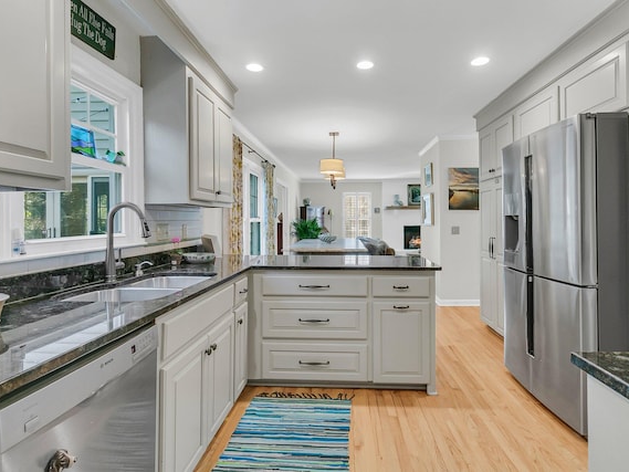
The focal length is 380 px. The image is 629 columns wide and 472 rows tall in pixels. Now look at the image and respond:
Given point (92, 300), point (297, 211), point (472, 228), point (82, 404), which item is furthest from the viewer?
point (297, 211)

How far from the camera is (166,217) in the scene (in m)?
2.99

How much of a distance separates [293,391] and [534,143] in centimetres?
233

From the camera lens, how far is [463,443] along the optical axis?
207 cm

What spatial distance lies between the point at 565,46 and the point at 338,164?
351 cm

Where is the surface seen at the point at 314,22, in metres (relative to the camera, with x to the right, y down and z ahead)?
(0.00, -1.35, 2.43)

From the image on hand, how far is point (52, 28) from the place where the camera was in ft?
4.22

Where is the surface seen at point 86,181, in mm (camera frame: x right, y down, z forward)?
(-1310, -312, 2265)

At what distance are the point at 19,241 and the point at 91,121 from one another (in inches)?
37.7

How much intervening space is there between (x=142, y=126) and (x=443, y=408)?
272 centimetres

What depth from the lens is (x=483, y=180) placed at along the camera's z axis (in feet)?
13.9

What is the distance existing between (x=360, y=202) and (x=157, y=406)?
34.0 feet

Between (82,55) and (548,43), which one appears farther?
(548,43)

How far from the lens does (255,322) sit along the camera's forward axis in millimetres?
2759

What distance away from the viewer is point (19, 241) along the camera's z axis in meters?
1.62

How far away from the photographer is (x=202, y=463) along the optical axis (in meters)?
1.93

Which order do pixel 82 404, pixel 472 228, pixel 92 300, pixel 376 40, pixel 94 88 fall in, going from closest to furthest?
pixel 82 404 → pixel 92 300 → pixel 94 88 → pixel 376 40 → pixel 472 228

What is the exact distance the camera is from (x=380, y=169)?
926cm

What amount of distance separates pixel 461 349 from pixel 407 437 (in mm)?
1726

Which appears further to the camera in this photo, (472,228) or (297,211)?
(297,211)

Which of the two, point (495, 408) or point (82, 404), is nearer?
point (82, 404)

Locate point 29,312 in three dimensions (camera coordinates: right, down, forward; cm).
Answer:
(-101, 27, 141)

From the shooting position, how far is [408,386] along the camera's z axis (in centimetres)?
272
